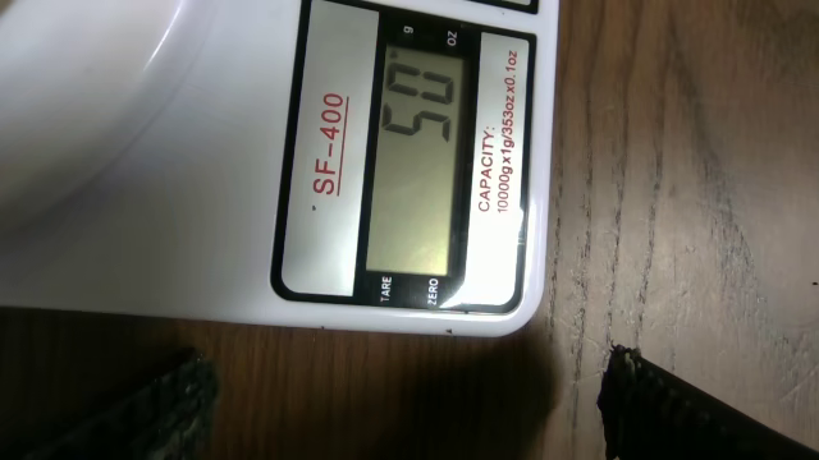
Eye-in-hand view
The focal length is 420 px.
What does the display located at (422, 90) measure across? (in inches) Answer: 0.7 inches
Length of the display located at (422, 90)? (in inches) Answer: 2.0 inches
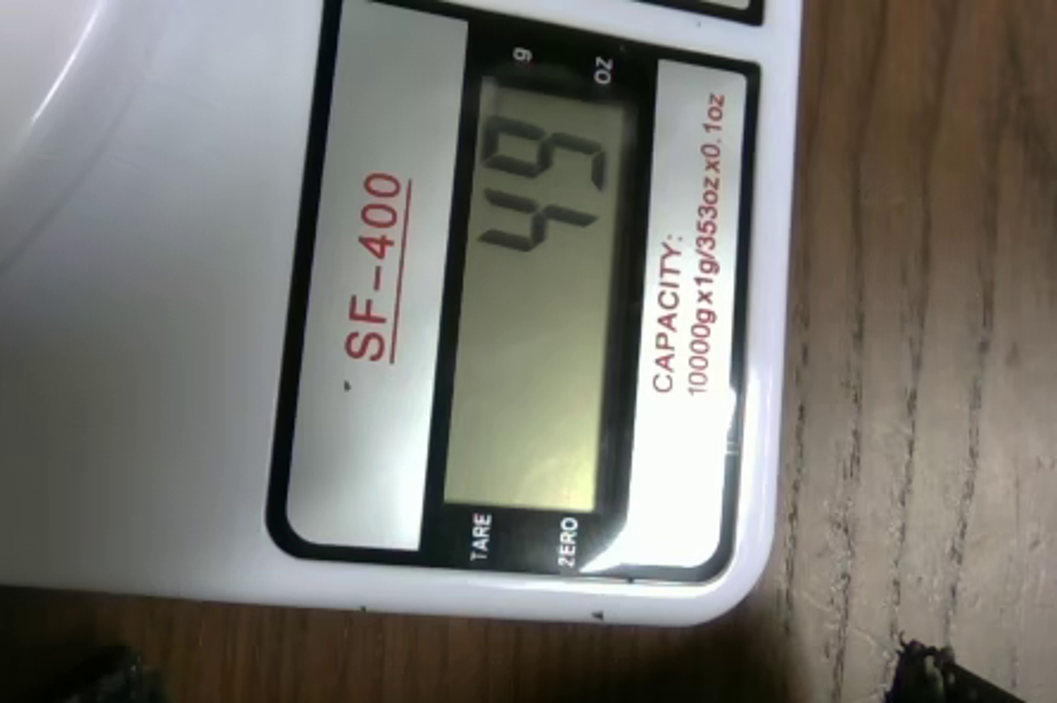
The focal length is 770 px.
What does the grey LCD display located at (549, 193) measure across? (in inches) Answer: 0.7 inches
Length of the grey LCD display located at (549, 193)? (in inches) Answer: 2.0 inches
